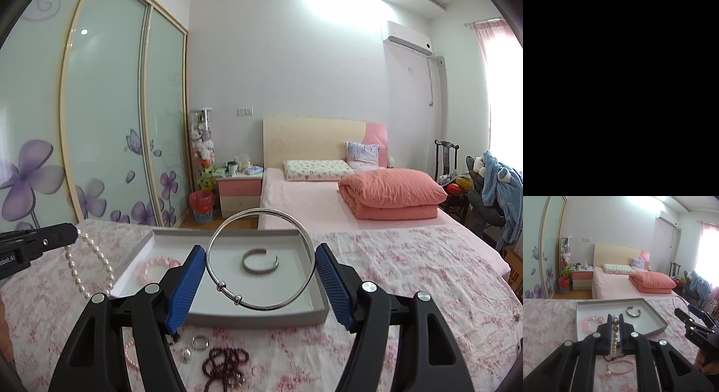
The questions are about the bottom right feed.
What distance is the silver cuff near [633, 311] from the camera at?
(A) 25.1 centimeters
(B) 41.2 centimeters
(B) 41.2 centimeters
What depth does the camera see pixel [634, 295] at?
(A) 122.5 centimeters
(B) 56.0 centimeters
(A) 122.5 centimeters
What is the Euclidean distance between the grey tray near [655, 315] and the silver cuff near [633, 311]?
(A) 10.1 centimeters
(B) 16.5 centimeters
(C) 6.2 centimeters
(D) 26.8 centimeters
(A) 10.1 centimeters
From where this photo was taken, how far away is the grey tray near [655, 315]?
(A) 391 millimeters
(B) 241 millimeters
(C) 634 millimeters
(A) 391 millimeters
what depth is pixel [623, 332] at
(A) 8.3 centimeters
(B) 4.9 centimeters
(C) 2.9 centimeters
(A) 8.3 centimeters
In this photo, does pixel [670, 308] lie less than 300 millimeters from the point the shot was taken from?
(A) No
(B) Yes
(A) No
